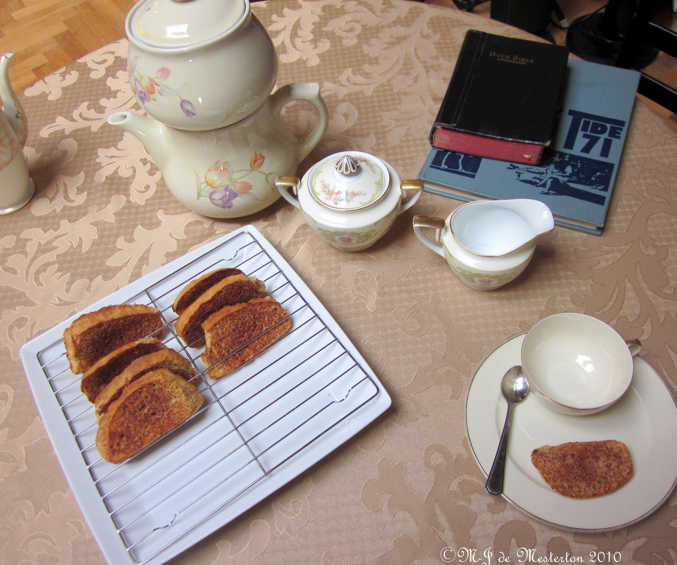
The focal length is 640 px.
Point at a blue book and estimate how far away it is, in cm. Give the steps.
Position in the image: (562, 162)
Endpoints: (433, 192), (631, 113)
Size in the image = sqrt((631 - 433)^2 + (192 - 113)^2) = 213 px
Actual size: about 26.3 cm
Depth = focal length * actual size / size in the image = 640 * 26.3 / 213 = 79.0 cm
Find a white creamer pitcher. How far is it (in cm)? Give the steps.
Position in the image: (488, 239)
Endpoints: (423, 243), (553, 227)
Size in the image = sqrt((553 - 423)^2 + (243 - 227)^2) = 131 px
Actual size: about 14.0 cm
Depth = focal length * actual size / size in the image = 640 * 14.0 / 131 = 68.4 cm
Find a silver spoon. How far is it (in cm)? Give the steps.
Position in the image: (512, 397)
Endpoints: (493, 493), (518, 365)
Size in the image = sqrt((518 - 493)^2 + (493 - 365)^2) = 130 px
Actual size: about 12.5 cm
Depth = focal length * actual size / size in the image = 640 * 12.5 / 130 = 61.5 cm
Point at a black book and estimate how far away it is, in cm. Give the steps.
Position in the image: (502, 99)
Endpoints: (455, 150), (550, 43)
Size in the image = sqrt((550 - 455)^2 + (150 - 43)^2) = 143 px
Actual size: about 17.7 cm
Depth = focal length * actual size / size in the image = 640 * 17.7 / 143 = 79.2 cm
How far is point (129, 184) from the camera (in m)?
0.829
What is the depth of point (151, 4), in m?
0.629
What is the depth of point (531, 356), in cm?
61.7
